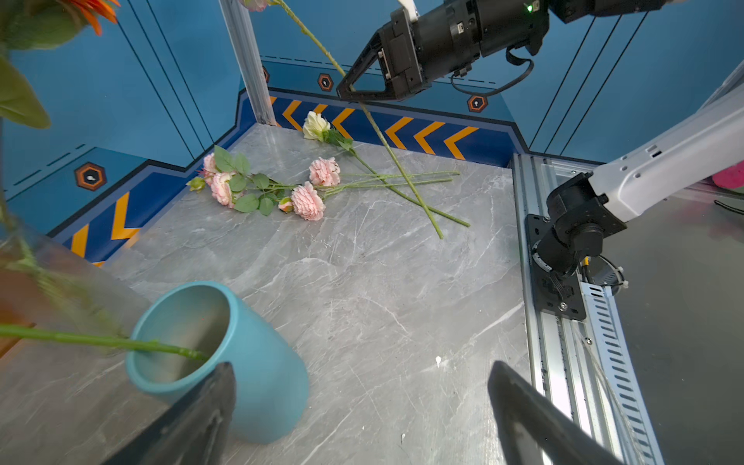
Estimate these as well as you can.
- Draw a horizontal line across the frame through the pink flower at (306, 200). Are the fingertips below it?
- yes
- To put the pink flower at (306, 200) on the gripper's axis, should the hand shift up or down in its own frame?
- down
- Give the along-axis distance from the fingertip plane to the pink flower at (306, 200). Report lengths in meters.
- 0.409 meters
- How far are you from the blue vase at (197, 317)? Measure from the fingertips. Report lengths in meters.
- 0.178 meters
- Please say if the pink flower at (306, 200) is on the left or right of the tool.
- left
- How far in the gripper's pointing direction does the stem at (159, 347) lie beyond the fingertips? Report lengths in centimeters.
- 6.7 centimeters
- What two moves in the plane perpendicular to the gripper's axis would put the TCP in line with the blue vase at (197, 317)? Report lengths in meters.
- left 0.131 meters / down 0.068 meters
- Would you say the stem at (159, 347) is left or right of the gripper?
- left
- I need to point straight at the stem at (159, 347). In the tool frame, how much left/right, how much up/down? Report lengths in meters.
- left 0.140 meters / down 0.064 meters
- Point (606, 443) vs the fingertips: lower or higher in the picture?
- lower
